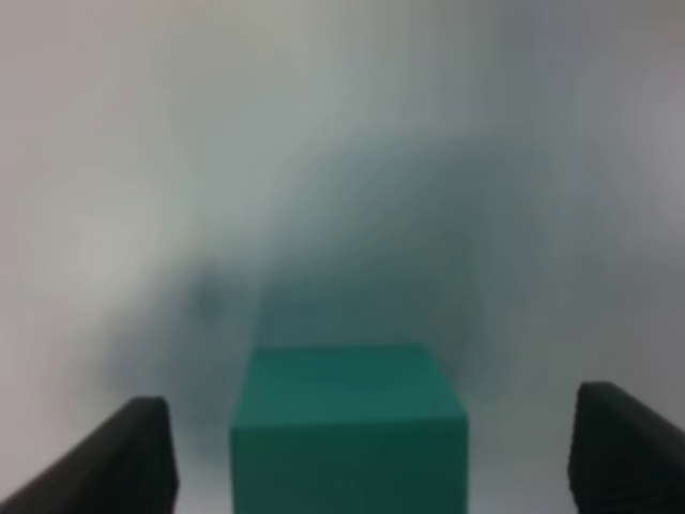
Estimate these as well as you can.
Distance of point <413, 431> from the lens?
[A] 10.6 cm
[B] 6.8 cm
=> [A] 10.6 cm
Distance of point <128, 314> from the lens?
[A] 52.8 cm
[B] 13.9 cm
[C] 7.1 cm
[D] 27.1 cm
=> [B] 13.9 cm
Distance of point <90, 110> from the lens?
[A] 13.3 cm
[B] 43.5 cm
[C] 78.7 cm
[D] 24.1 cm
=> [A] 13.3 cm
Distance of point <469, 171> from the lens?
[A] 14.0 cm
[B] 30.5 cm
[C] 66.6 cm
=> [A] 14.0 cm
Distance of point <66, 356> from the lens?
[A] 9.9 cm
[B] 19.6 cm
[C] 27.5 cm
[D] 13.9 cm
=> [D] 13.9 cm
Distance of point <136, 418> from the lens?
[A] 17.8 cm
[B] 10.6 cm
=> [B] 10.6 cm
